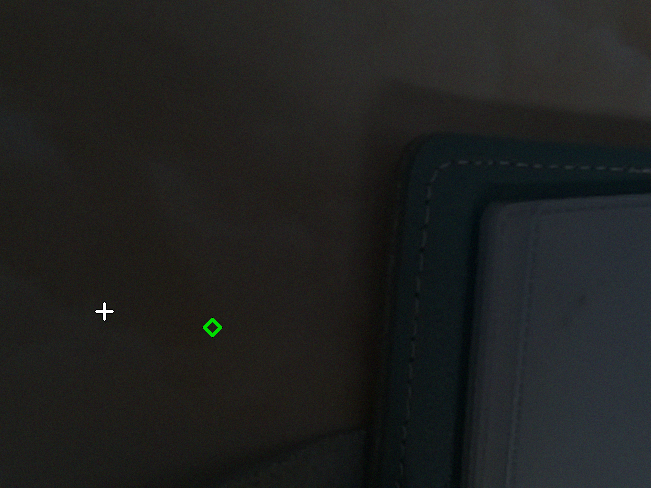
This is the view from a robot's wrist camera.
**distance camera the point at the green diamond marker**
about 8.0 cm

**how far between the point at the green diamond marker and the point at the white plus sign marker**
about 1.2 cm

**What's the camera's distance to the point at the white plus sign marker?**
about 7.4 cm

